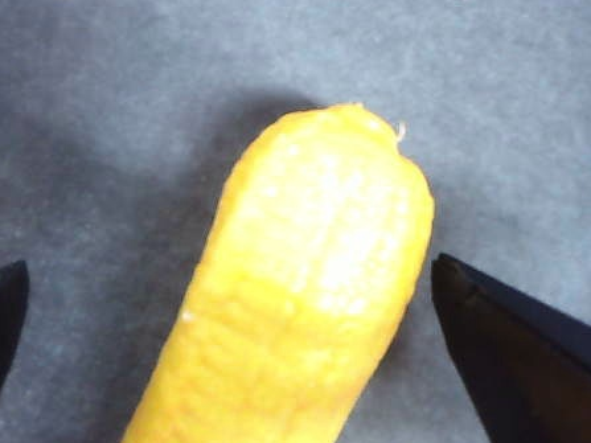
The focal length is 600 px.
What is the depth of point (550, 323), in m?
0.098
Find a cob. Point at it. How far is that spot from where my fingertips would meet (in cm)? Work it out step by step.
Where the fingertips would meet: at (231, 277), depth ≈ 13.3 cm
Cob: at (295, 288), depth ≈ 10.6 cm
Ahead = object depth − fingertip depth = 10.6 − 13.3 = -2.7 cm
Right of the fingertips ≈ 1.1 cm
Down from the fingertips ≈ -0.3 cm
Distance = √(ahead² + right² + down²) = √((-2.7)² + 1.1² + (-0.3)²) = 2.9 cm
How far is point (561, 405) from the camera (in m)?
0.091
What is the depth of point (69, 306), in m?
0.157
